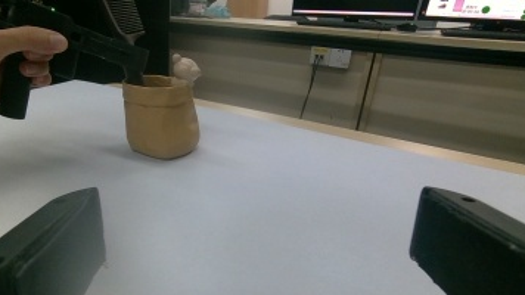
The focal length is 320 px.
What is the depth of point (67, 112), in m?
0.490
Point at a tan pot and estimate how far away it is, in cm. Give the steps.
Pixel: (160, 109)
Edge pixels: (125, 120), (196, 113)
Size in pixels = √((196 − 125)² + (120 − 113)²) = 71 px
True size ≈ 7.8 cm
Depth = focal length × true size ÷ size in pixels = 320 × 7.8 ÷ 71 = 35.2 cm
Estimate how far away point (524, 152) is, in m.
1.230
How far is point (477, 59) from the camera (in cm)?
115.3
